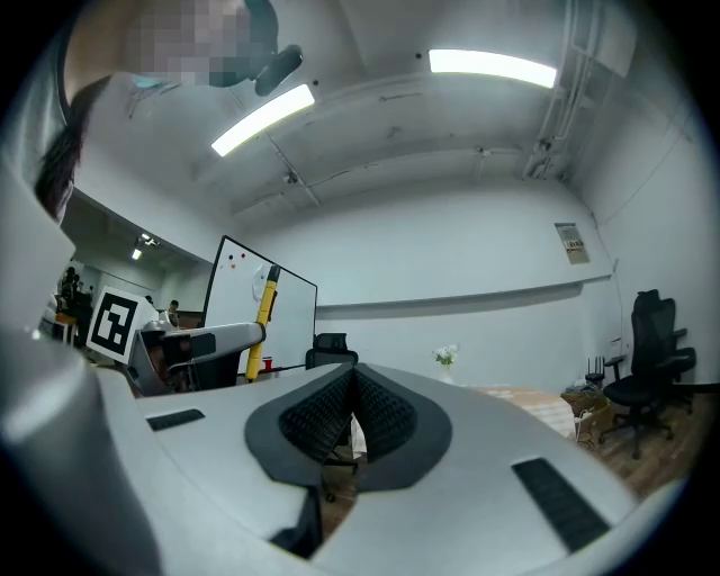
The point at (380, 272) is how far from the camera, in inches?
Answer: 69 in
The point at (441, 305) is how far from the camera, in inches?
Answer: 63 in
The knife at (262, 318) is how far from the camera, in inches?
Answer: 7 in
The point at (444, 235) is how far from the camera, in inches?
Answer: 65 in
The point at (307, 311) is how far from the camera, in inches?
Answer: 67 in
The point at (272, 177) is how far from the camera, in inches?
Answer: 82 in
